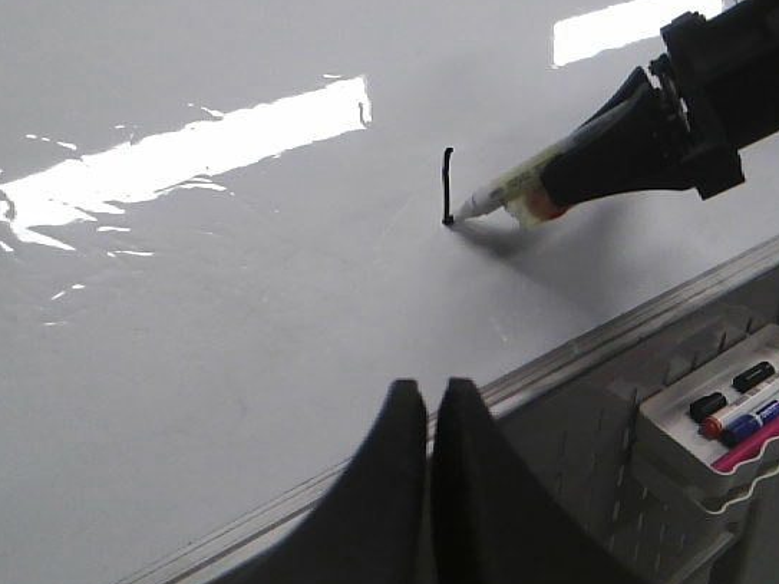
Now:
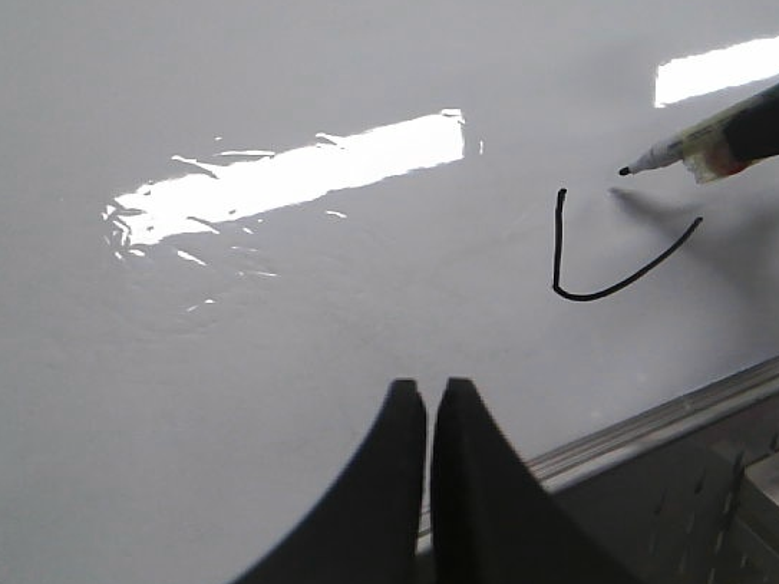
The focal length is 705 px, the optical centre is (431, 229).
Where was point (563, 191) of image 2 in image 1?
[449, 150]
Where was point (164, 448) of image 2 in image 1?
[39, 442]
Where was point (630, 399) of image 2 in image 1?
[522, 349]
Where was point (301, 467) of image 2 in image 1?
[192, 446]
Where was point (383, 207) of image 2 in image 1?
[264, 177]
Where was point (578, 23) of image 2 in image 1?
out of view
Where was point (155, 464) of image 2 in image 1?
[31, 459]
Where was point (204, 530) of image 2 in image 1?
[90, 520]
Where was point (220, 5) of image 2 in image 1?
out of view
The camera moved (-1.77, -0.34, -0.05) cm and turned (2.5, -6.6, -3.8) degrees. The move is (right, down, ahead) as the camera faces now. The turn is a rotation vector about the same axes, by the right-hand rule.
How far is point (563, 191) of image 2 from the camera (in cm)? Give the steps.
Same point in image 1: (449, 150)
Lens distortion: small
With the camera's turn undone = (449, 150) rotated by (-2.5, 6.6, 3.8) degrees = (535, 184)
Shift in x = 535 - 563 = -28 px
Pixels from centre = 535 - 431 = 104 px
Depth = (focal length * move right - pixels from centre * move ahead) / shift = (705 * (-1.77) - 104 * (-0.05)) / (-28) = (-1247.85 - (-5.2)) / (-28) = -1242.65 / (-28) = 44.4 cm
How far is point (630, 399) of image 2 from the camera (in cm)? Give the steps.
Same point in image 1: (522, 349)
Lens distortion: small
With the camera's turn undone = (522, 349) rotated by (-2.5, 6.6, 3.8) degrees = (598, 393)
Shift in x = 598 - 630 = -32 px
Pixels from centre = 598 - 431 = 167 px
Depth = (focal length * move right - pixels from centre * move ahead) / shift = (705 * (-1.77) - 167 * (-0.05)) / (-32) = (-1247.85 - (-8.35)) / (-32) = -1239.5 / (-32) = 38.7 cm
